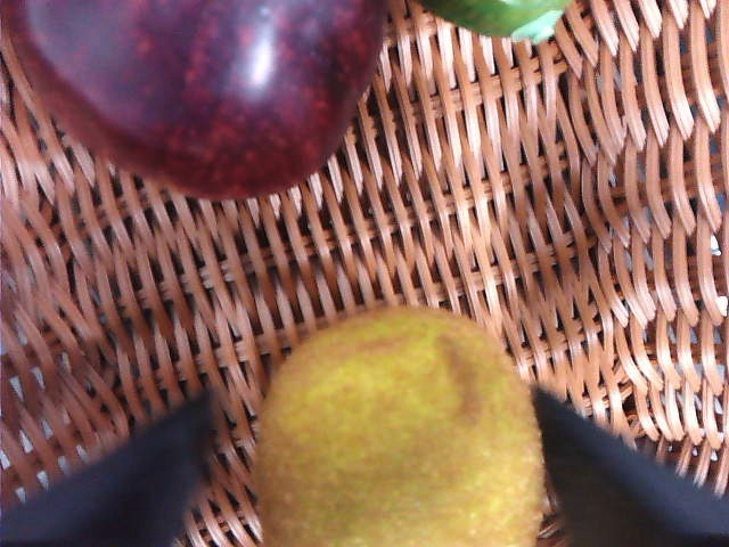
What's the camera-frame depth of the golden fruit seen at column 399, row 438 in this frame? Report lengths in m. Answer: ~0.088 metres.
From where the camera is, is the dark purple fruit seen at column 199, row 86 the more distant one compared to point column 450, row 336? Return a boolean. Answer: False
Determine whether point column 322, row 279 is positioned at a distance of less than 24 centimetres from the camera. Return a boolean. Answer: True
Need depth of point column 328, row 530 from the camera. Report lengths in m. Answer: ~0.089 metres.
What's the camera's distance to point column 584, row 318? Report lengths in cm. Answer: ~14.1 centimetres.
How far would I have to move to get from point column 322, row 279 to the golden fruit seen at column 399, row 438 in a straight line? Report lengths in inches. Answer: ~2.2 inches.
